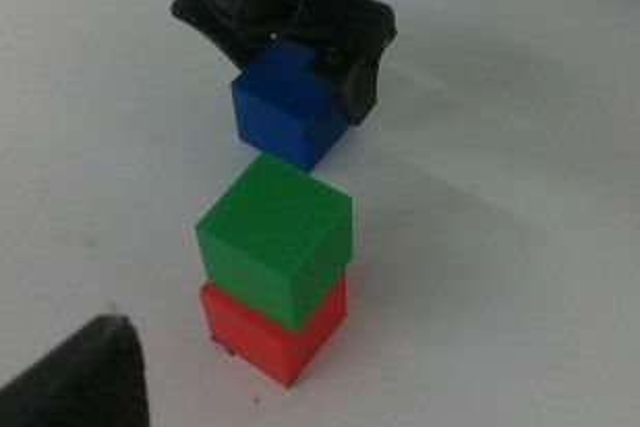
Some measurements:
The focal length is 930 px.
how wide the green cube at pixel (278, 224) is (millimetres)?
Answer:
66 mm.
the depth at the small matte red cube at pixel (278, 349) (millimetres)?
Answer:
435 mm.
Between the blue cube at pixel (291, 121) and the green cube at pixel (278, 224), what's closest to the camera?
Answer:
The green cube.
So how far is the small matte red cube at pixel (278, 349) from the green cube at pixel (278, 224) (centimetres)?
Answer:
6.9 cm.
